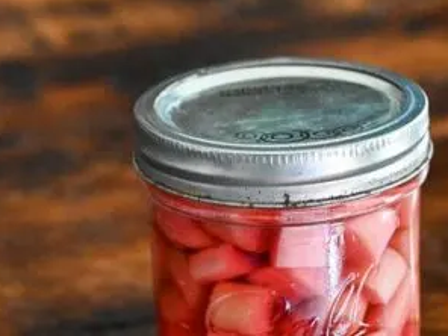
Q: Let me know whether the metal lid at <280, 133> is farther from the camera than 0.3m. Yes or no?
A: Yes.
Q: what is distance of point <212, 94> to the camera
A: 0.654m.
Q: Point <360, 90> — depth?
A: 0.655m.
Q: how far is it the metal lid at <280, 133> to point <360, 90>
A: 0.049m.
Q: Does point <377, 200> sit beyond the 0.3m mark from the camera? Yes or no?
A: Yes.
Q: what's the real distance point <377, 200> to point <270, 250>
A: 0.036m.
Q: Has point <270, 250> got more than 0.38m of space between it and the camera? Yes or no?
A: Yes.
